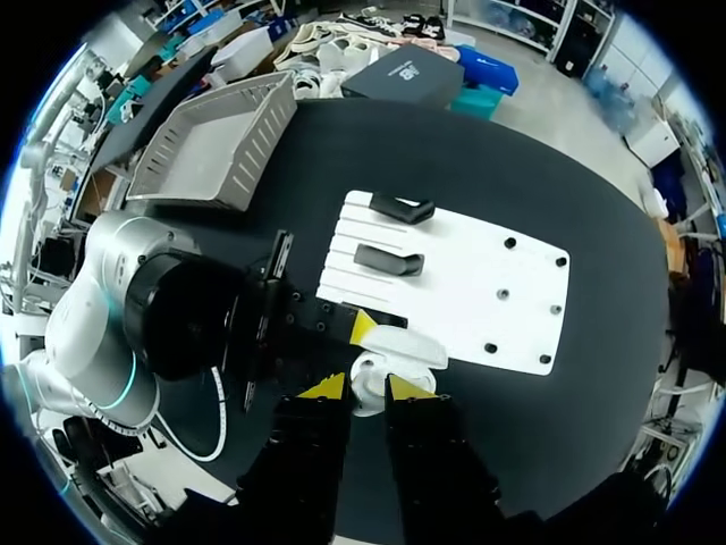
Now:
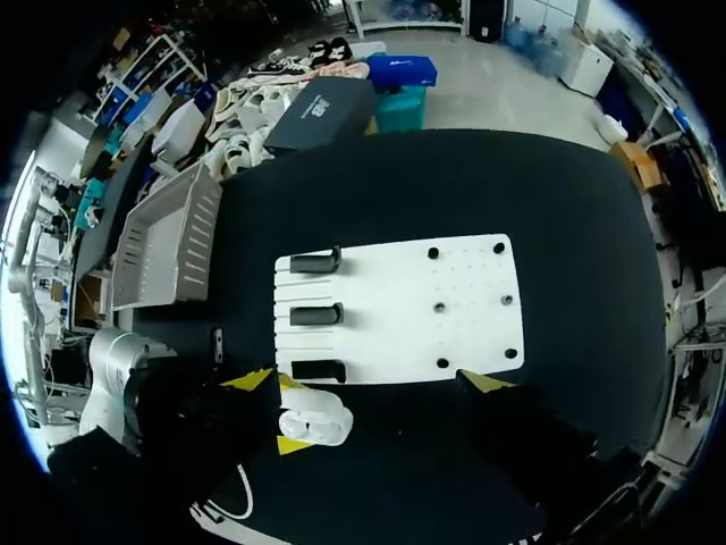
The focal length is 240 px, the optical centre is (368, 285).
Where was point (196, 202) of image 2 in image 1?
[271, 108]
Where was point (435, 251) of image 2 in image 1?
[512, 242]
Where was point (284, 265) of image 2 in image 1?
[357, 199]
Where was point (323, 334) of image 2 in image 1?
[381, 283]
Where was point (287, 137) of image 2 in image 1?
[369, 87]
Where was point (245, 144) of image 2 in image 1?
[316, 81]
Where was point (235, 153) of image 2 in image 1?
[305, 85]
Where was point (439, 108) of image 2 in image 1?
[504, 116]
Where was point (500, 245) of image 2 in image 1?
[563, 260]
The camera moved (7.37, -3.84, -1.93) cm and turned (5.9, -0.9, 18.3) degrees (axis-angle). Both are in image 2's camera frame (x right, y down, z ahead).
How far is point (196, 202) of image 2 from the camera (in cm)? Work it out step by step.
Same point in image 1: (271, 108)
Lens distortion: too large to triangulate
Depth by eye ≈ 29.9 cm
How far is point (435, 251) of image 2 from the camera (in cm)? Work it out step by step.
Same point in image 1: (512, 242)
Lens distortion: too large to triangulate
Depth by eye ≈ 25.3 cm
